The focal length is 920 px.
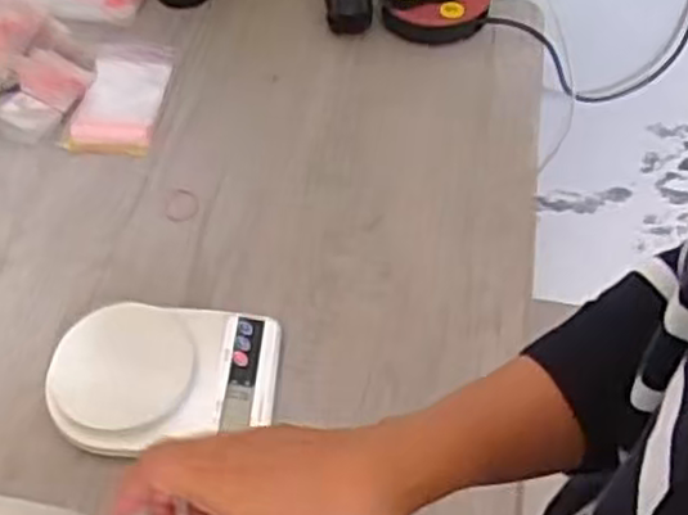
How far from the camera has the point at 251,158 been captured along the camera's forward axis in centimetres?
90.2

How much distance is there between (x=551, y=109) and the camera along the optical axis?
1208 millimetres

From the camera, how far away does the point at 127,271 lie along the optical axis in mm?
829

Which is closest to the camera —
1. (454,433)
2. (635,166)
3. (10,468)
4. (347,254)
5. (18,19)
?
(454,433)

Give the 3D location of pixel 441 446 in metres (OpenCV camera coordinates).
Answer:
(0.045, 0.088, 0.439)

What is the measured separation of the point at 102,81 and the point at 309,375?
1.334 feet

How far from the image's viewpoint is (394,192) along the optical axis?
34.81 inches

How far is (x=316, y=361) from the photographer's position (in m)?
0.76

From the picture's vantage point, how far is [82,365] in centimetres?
72.4

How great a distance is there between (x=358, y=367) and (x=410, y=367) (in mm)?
44

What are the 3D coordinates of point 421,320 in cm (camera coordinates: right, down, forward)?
(6.6, 5.3, 79.4)

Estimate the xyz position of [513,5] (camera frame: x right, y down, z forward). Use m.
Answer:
(0.197, -0.292, 1.050)

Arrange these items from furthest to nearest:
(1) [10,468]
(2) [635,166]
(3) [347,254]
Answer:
(2) [635,166] > (3) [347,254] > (1) [10,468]

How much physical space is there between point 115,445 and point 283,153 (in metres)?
0.34

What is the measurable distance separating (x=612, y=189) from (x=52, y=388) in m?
0.89

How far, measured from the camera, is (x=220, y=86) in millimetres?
957

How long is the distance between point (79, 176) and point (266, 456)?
1.740ft

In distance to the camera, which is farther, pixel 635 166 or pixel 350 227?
pixel 635 166

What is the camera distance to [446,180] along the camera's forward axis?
2.944 feet

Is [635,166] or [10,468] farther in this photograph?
[635,166]

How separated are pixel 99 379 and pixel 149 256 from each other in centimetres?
15.7

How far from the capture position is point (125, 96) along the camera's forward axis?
3.078 feet
